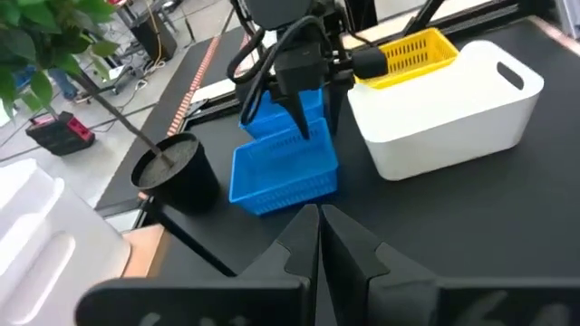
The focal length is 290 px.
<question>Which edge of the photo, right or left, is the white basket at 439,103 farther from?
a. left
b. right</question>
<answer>a.</answer>
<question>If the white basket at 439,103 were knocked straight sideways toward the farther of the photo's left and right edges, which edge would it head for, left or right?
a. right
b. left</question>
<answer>b.</answer>
